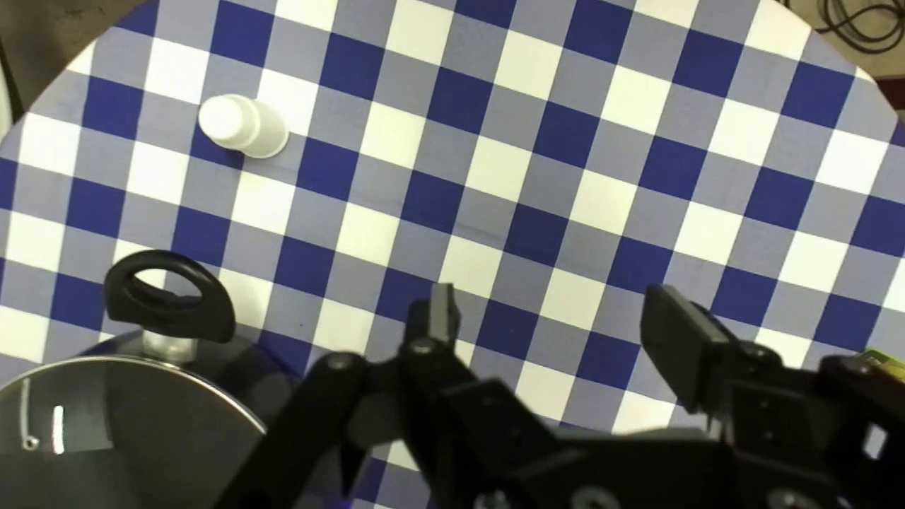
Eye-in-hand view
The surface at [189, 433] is 110 mm above the work surface.
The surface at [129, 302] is 116 mm above the work surface.
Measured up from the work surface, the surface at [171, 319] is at 115 mm.
